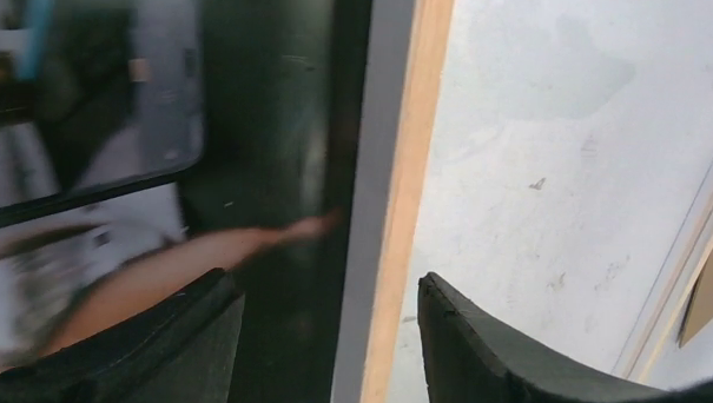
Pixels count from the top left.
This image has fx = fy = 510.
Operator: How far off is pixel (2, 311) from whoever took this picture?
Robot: 14.0 cm
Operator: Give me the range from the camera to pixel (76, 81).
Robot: 12.6 cm
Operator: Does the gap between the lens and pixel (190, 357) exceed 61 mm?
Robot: Yes
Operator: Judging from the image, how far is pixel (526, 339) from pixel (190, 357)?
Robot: 6.6 cm
